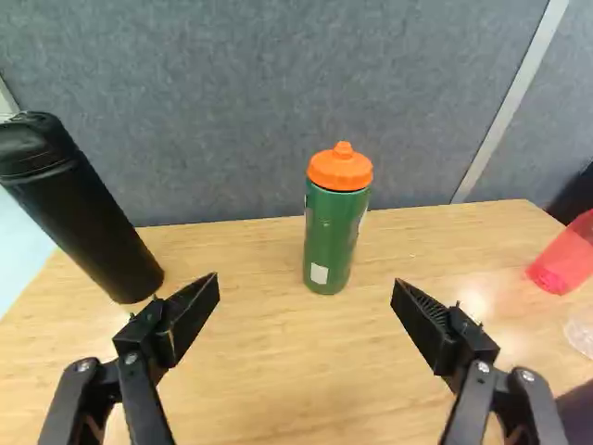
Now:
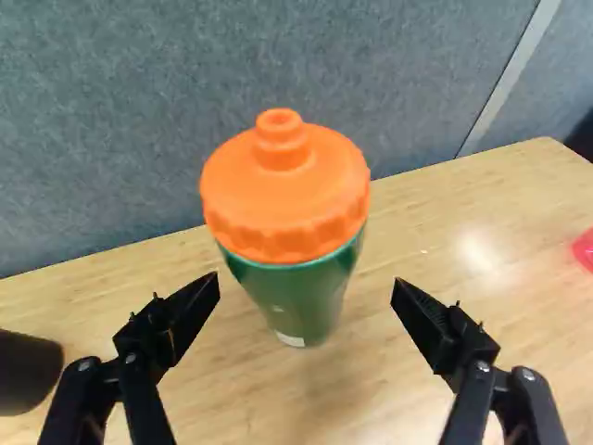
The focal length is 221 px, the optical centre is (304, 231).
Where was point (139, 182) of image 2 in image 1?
[233, 181]
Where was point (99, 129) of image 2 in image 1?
[227, 146]
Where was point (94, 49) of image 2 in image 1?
[243, 107]
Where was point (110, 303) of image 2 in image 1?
[197, 252]
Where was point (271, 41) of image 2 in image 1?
[331, 116]
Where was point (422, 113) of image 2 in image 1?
[421, 168]
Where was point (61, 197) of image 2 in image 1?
[186, 182]
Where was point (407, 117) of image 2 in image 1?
[410, 169]
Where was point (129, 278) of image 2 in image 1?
[210, 240]
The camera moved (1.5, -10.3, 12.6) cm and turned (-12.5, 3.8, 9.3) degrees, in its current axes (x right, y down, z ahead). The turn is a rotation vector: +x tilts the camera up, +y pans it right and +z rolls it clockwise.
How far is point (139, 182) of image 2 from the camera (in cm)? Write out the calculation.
In image 1: (233, 181)
Lens distortion: small
Corrected for the turn = (233, 181) rotated by (12.5, -3.8, -9.3) degrees = (198, 140)
Parallax in x = 198 - 139 = 59 px
Pixels from centre = 198 - 304 = -106 px
Depth = (focal length * move right - pixels from centre * move ahead) / parallax = (221 * 1.5 - (-106) * 12.6) / 59 = (331.5 - (-1335.6)) / 59 = 1667.1 / 59 = 28.3 cm
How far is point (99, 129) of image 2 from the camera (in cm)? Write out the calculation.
In image 1: (227, 146)
Lens distortion: small
Corrected for the turn = (227, 146) rotated by (12.5, -3.8, -9.3) degrees = (181, 99)
Parallax in x = 181 - 99 = 82 px
Pixels from centre = 181 - 304 = -123 px
Depth = (focal length * move right - pixels from centre * move ahead) / parallax = (221 * 1.5 - (-123) * 12.6) / 82 = (331.5 - (-1549.8)) / 82 = 1881.3 / 82 = 22.9 cm
